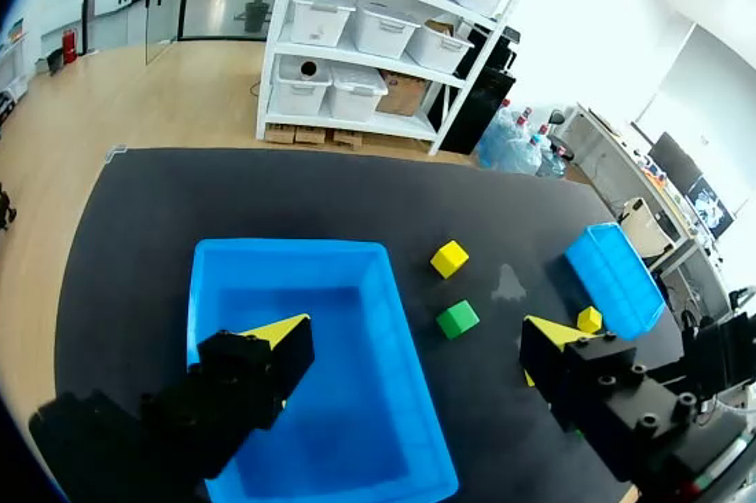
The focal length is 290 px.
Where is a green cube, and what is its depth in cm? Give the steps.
Pixel: (459, 318)
Opposite edges: (441, 329), (472, 310)
Size in the image = √((472 - 441)² + (329 - 310)²) = 36 px
Actual size ≈ 3.9 cm
Depth = focal length × actual size / size in the image = 290 × 3.9 / 36 = 31.4 cm
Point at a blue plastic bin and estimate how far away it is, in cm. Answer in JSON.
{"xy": [612, 271], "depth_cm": 40.6}
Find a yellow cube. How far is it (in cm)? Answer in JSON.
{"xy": [450, 257], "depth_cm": 34.8}
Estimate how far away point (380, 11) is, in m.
1.19
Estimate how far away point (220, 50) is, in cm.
187.9
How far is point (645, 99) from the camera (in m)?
2.74
